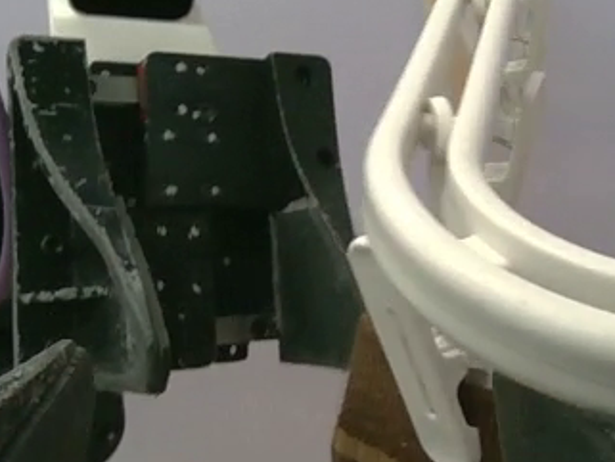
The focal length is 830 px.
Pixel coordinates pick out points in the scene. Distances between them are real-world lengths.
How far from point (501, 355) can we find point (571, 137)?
56.8 cm

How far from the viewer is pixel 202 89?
0.858ft

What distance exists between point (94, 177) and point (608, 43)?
50.8cm

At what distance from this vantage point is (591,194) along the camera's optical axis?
0.656 metres

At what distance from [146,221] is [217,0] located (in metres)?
0.378

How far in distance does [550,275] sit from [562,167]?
0.563 m

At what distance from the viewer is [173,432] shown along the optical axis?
0.708 m

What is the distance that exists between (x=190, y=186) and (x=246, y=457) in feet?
1.677

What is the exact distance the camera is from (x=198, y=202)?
25.2 centimetres

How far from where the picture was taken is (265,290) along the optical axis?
0.859 feet

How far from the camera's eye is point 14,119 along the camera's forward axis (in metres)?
0.233

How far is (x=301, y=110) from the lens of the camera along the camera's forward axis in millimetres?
261

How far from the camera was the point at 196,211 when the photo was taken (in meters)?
0.254

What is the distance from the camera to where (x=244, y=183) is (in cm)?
25.6

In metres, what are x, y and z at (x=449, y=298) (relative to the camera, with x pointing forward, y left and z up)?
(0.113, -0.019, -0.009)

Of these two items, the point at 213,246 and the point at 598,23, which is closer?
the point at 213,246

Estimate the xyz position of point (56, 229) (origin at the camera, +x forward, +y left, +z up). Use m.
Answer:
(0.232, 0.070, 0.000)

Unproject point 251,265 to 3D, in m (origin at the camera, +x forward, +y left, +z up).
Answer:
(0.261, 0.017, -0.011)

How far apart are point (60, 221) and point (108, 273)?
0.132ft
